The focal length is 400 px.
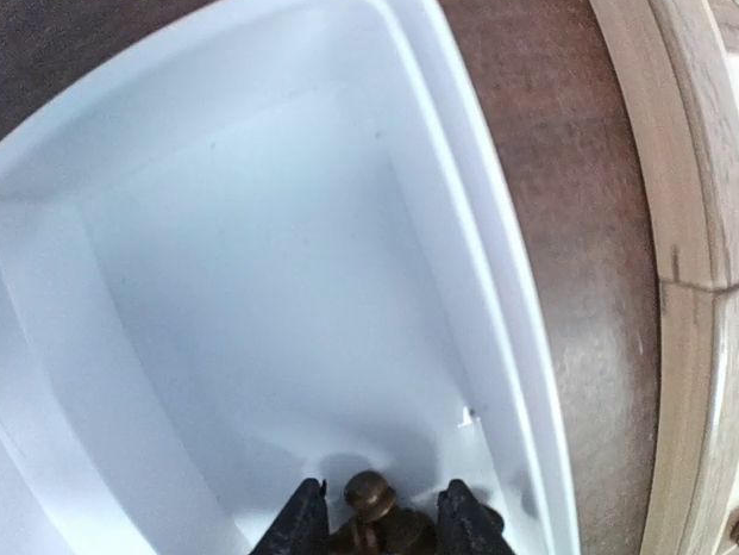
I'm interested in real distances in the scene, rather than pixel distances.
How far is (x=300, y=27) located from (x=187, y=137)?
0.04m

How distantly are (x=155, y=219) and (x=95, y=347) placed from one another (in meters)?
0.03

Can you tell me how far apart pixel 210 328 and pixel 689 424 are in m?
0.14

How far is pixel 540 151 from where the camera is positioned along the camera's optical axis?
90mm

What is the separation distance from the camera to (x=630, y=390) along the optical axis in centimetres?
10.0

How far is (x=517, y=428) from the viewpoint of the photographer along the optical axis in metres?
0.06

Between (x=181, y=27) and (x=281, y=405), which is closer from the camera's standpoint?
(x=181, y=27)

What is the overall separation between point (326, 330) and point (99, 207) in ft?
0.21

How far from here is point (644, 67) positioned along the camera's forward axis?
0.07m

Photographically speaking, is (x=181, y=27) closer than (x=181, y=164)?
Yes

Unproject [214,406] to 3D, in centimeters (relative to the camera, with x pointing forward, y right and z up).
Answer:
(9.3, -3.9, -3.2)

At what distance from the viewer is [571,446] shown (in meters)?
0.10

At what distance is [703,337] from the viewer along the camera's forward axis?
0.258ft

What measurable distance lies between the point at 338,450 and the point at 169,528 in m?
0.05

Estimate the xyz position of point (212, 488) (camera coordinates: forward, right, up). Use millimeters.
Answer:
(96, -45, -59)

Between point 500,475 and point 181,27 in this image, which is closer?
point 181,27

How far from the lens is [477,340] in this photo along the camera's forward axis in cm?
9.0

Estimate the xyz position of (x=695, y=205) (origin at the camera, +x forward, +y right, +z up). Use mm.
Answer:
(74, 79, 18)

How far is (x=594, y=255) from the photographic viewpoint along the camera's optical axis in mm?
94

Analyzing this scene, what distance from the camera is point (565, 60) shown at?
0.284 ft

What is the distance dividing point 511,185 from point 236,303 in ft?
0.23
